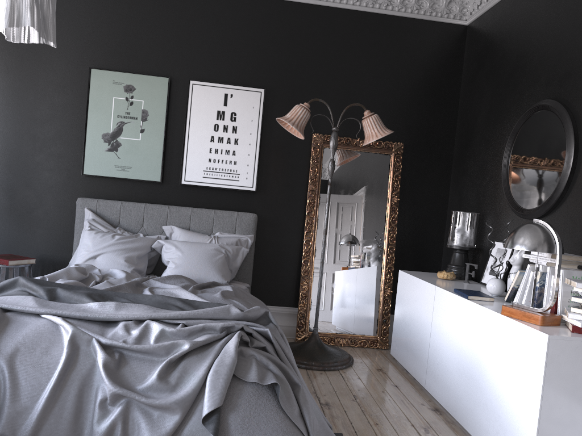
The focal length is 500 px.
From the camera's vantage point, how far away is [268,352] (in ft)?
9.34

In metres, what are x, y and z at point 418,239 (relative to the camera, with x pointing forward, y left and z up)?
(5.51, -1.39, -0.12)

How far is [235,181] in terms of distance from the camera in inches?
205

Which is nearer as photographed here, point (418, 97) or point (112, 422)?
point (112, 422)

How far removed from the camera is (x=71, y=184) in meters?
5.10

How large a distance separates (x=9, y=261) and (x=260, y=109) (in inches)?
108

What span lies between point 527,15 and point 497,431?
336cm

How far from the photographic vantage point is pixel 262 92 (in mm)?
5191

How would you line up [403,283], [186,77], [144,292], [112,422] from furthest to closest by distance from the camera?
[186,77] > [403,283] > [144,292] > [112,422]

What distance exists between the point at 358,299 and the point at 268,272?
0.99m

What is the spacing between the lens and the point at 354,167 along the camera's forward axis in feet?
17.5

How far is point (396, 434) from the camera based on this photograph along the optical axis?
328cm

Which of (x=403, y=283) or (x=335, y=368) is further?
(x=403, y=283)

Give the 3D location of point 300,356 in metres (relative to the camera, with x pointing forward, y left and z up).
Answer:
(4.55, -0.09, -1.16)

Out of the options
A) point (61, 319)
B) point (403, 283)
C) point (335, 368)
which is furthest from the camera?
point (403, 283)

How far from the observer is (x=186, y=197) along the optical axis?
17.1ft

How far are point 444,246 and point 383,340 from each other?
123 cm

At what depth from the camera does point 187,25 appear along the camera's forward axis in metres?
5.12

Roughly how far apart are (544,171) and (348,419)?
7.63 feet

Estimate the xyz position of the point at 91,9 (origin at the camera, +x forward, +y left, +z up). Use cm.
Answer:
(502, 198, 218)

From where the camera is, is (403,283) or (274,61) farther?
(274,61)

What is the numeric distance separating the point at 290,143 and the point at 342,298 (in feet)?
5.66

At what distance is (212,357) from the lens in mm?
2609
